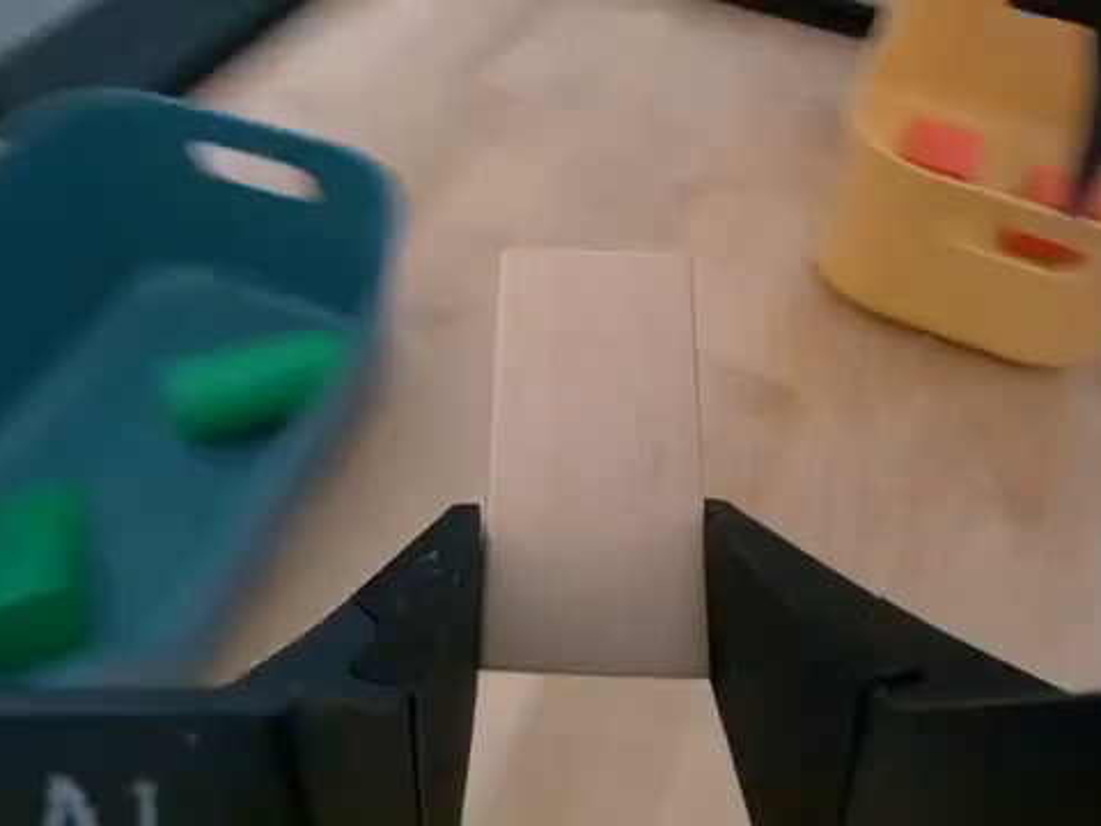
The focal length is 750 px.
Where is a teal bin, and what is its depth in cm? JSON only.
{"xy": [102, 262], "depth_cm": 29.0}
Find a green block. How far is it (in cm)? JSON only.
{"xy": [19, 599], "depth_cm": 21.4}
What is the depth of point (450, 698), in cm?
7.5
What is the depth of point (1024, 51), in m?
0.363
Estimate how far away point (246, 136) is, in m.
0.258
